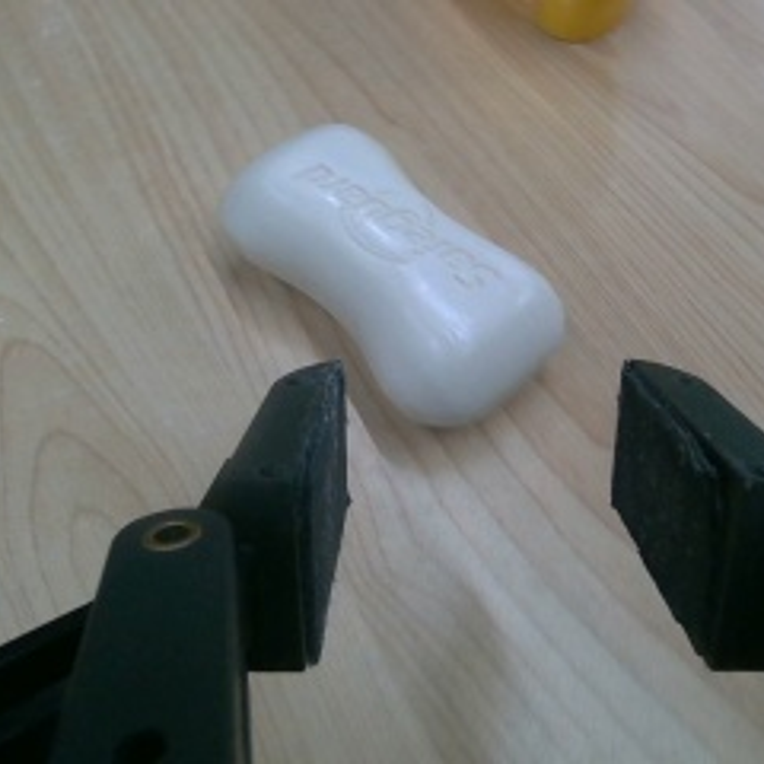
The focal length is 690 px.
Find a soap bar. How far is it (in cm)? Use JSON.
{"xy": [450, 313], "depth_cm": 15.8}
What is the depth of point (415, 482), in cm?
16.8
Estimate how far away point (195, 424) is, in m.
0.170
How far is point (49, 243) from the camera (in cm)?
19.3
